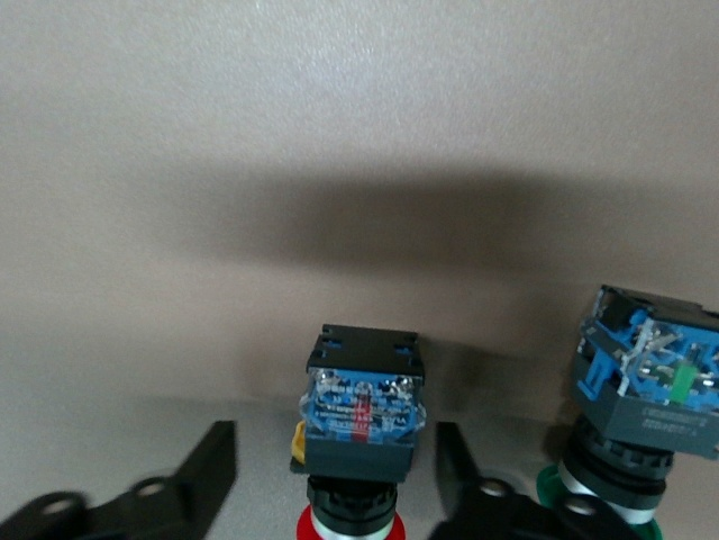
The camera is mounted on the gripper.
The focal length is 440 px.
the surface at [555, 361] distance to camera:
14.9 cm.
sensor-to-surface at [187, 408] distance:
16.1 cm.
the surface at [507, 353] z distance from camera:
14.9 cm.
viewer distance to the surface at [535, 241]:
13.6 cm.
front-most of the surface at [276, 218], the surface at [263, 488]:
The surface at [276, 218].
